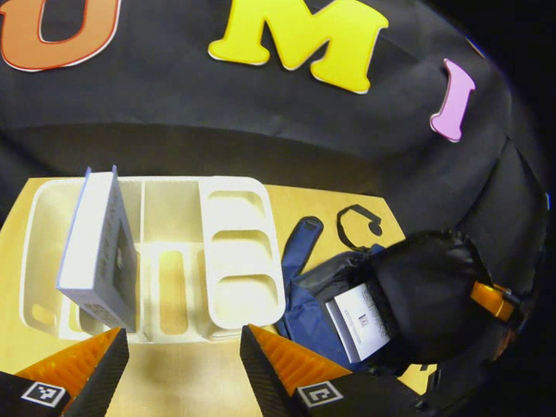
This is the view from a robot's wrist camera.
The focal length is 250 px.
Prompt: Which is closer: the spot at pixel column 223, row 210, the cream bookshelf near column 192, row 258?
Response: spot at pixel column 223, row 210

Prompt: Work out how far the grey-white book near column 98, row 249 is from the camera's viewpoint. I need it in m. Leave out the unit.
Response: 0.161

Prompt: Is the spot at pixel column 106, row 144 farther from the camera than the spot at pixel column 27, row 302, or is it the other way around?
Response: spot at pixel column 106, row 144

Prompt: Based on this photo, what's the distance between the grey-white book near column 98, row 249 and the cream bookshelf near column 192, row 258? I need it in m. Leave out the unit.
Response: 0.282

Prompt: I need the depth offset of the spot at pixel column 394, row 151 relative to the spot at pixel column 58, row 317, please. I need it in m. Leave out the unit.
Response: 0.389

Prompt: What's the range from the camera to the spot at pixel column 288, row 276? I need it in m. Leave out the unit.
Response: 0.481

